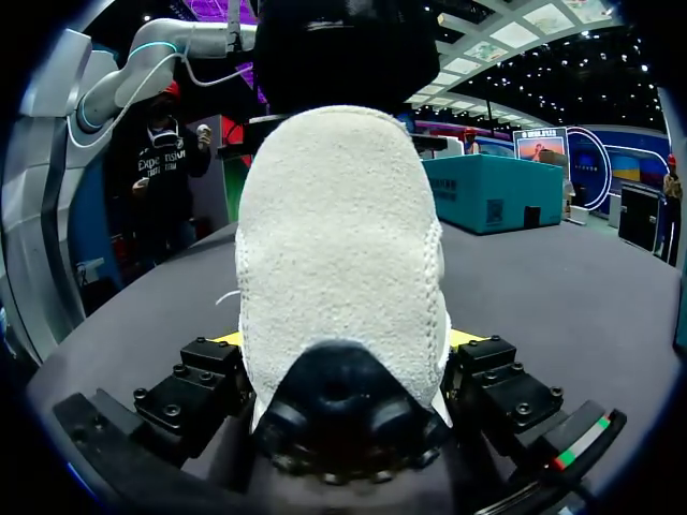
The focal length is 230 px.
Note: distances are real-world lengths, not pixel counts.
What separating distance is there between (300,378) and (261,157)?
6.7 cm

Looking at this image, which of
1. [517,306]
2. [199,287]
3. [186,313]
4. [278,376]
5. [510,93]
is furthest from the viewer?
[510,93]

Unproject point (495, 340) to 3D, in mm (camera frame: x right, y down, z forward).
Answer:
(60, 38, 73)

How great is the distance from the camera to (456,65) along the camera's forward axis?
4266 millimetres

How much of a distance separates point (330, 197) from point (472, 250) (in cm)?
29.3

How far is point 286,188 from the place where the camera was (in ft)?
0.210

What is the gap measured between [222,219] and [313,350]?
4.890m

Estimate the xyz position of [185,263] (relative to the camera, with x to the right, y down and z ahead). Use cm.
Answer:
(-30.0, 3.1, 34.2)

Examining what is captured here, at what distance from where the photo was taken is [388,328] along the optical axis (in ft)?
0.184

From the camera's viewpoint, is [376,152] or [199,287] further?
[199,287]

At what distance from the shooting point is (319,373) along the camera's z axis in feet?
0.160

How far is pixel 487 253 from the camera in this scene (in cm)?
27.3

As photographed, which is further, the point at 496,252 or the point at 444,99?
the point at 444,99

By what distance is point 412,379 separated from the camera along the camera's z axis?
5.3 centimetres

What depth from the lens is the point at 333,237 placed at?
61 millimetres

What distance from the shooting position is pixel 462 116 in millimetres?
5637

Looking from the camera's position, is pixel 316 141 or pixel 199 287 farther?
pixel 199 287

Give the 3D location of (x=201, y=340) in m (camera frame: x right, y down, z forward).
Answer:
(-0.060, 0.039, 0.073)

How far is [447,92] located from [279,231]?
788.9cm

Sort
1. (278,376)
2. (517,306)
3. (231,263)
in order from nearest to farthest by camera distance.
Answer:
(278,376) < (517,306) < (231,263)

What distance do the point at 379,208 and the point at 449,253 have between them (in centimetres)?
26.3

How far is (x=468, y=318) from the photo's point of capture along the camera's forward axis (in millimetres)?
154

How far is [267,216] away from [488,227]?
1.294 feet
